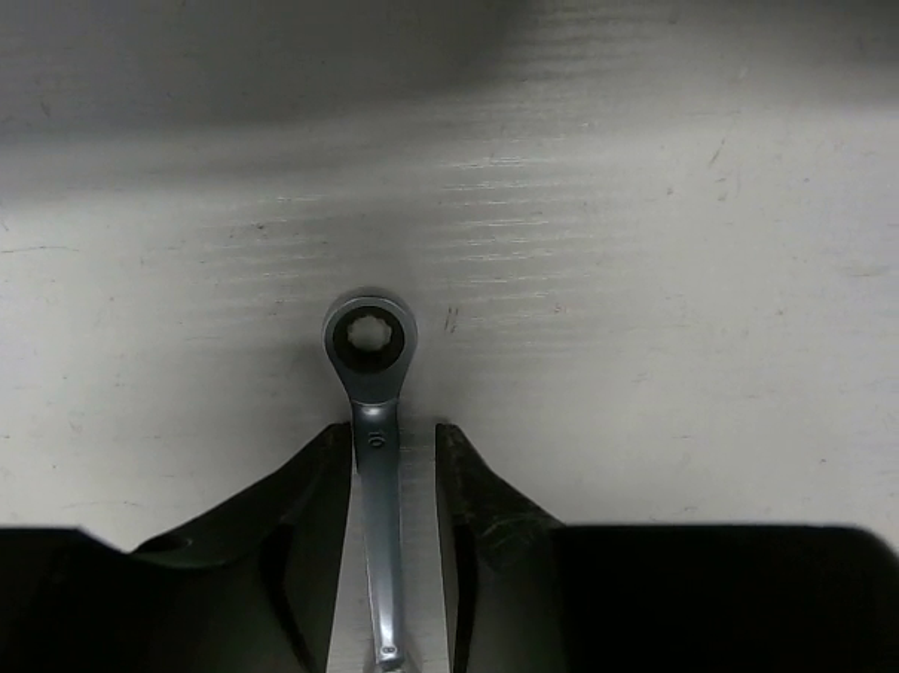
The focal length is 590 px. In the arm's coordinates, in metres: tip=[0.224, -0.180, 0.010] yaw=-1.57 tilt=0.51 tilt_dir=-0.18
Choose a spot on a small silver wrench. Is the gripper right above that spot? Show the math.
Small silver wrench: pixel (375, 491)
Spot straight below the gripper: (391, 427)
Error right in the image ≈ -0.005 m
Error up in the image ≈ -0.017 m
Image right, in the arm's axes = (cos(yaw), sin(yaw)) = (cos(-1.57), sin(-1.57)) = (0.001, -1.000)
Image up, in the arm's axes = (-sin(yaw), cos(yaw)) = (1.000, 0.001)
Move = error right × image right + error up × image up = -0.005 × (0.001, -1.000) + (-0.017) × (1.000, 0.001) = (-0.017, 0.005) m
Goal = tip + move = (0.224, -0.180) + (-0.017, 0.005) = (0.207, -0.175) m
Distance to move = √((-0.017)² + 0.005²) = 0.018 m
Lined up (within 0.02 m)? 0.018 < 0.02, so yes
